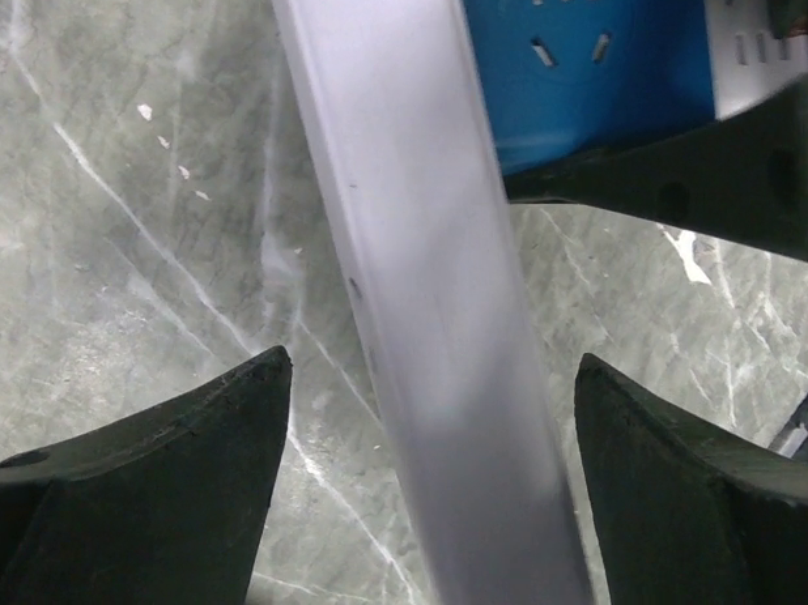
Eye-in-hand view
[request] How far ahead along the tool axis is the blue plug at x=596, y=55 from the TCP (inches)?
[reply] Approximately 1.6 in.
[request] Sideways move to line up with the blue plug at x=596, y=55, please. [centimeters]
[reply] 3.7 cm right.
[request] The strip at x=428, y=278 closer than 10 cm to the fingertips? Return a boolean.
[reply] True
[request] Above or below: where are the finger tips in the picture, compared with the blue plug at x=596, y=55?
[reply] Below.
